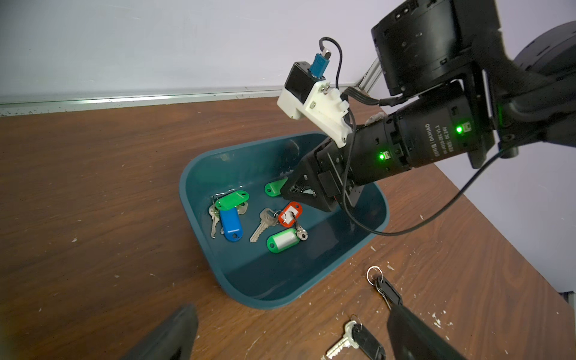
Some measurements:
**how far sideways is the bare key at [268, 220] from the tool tip
In cm, please. Round it.**
left 3 cm

**Closer to the TCP: the green-tagged key at [238, 196] or the dark teal storage box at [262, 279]?**
the dark teal storage box

**In the direction the fingers point, how far is the green tag at [273, 188] ahead of the jaws (cm)? Round it.**
~21 cm

